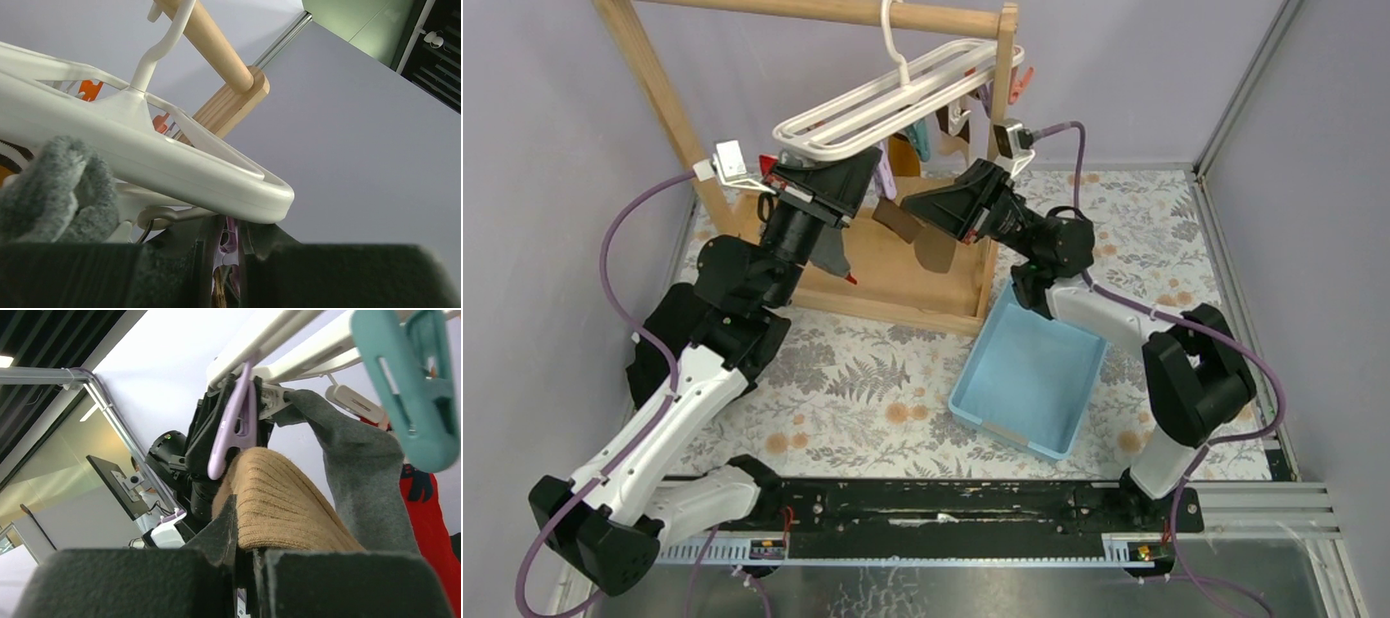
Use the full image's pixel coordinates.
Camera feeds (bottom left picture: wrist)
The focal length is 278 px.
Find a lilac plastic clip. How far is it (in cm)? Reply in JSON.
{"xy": [237, 419], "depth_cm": 16.7}
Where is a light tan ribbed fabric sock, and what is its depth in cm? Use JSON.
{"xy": [277, 502], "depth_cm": 9.7}
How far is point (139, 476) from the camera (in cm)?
88.8
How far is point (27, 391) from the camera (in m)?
2.78
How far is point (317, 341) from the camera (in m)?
0.17
